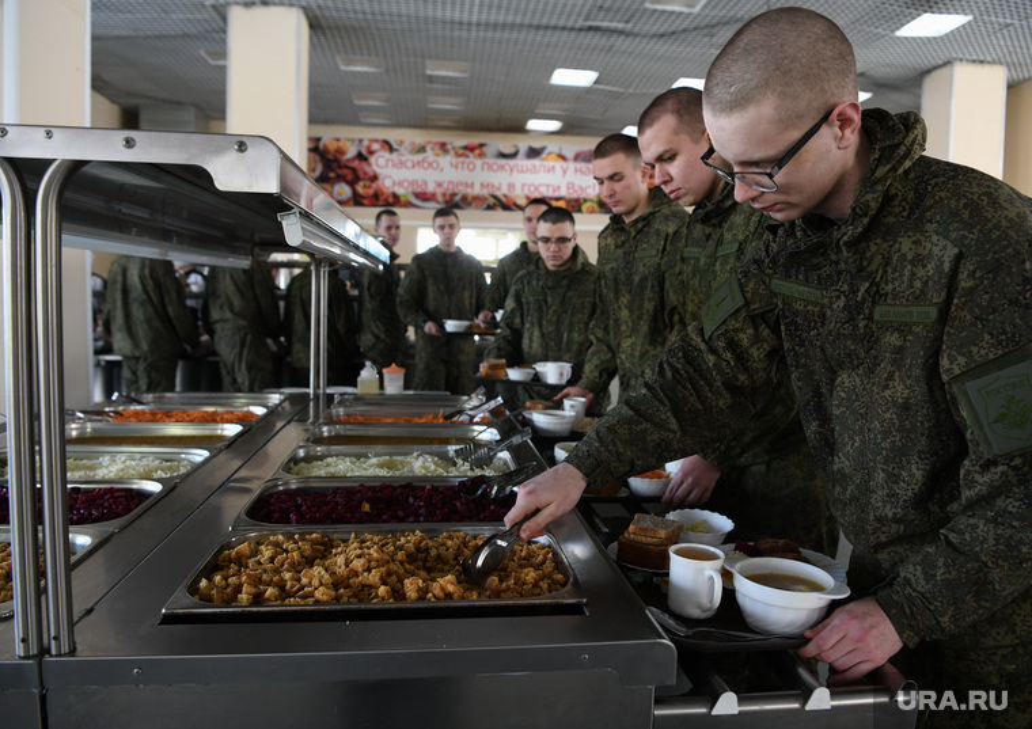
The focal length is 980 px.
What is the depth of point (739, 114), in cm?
130.8
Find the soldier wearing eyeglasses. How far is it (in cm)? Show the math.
Position in the image: (550, 304)
Endpoints: (532, 398), (566, 211)
Apparent size = sqrt((566 - 532)^2 + (398 - 211)^2) = 190 px
True size ≈ 75.2 cm
Depth = focal length * true size / apparent size = 980 * 75.2 / 190 = 387.9 cm
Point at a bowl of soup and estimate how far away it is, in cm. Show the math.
Position in the image: (782, 593)
Endpoints: (733, 584), (846, 596)
Apparent size = sqrt((846 - 733)^2 + (596 - 584)^2) = 114 px
True size ≈ 14.3 cm
Depth = focal length * true size / apparent size = 980 * 14.3 / 114 = 122.9 cm
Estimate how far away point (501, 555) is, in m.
1.334
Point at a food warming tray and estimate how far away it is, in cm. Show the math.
Position in the image: (374, 610)
Endpoints: (174, 593), (577, 581)
Apparent size = sqrt((577 - 174)^2 + (593 - 581)^2) = 403 px
True size ≈ 51.7 cm
Depth = focal length * true size / apparent size = 980 * 51.7 / 403 = 125.7 cm
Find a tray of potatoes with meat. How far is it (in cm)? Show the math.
Position in the image: (370, 573)
Endpoints: (174, 593), (569, 565)
Apparent size = sqrt((569 - 174)^2 + (593 - 565)^2) = 396 px
True size ≈ 54.2 cm
Depth = focal length * true size / apparent size = 980 * 54.2 / 396 = 134.1 cm
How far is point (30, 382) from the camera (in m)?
1.065
